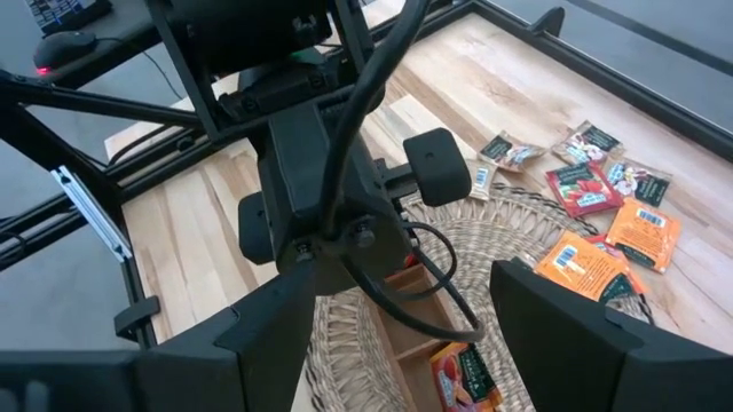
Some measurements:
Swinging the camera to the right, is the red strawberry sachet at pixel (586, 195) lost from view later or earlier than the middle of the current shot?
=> Later.
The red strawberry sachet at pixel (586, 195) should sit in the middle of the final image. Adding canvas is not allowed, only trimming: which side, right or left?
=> Left.
